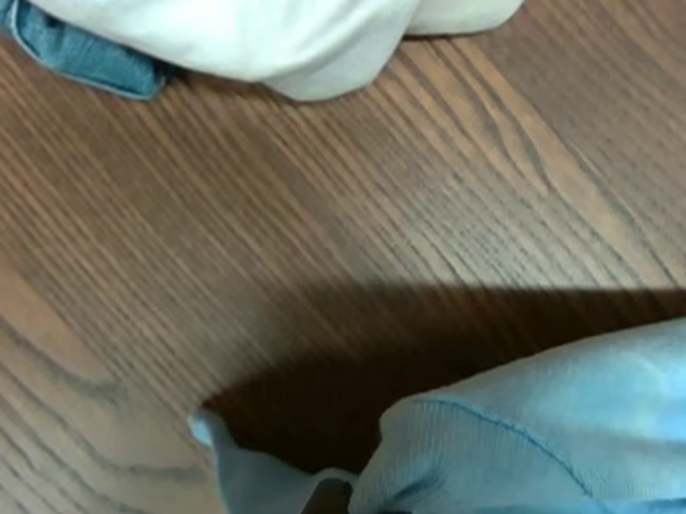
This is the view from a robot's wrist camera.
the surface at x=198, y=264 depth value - 20.8 centimeters
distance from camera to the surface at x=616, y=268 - 21.0 centimeters
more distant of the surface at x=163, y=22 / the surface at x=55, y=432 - the surface at x=55, y=432
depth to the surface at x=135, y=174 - 20.8 centimeters
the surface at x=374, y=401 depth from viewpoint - 20.8 centimeters
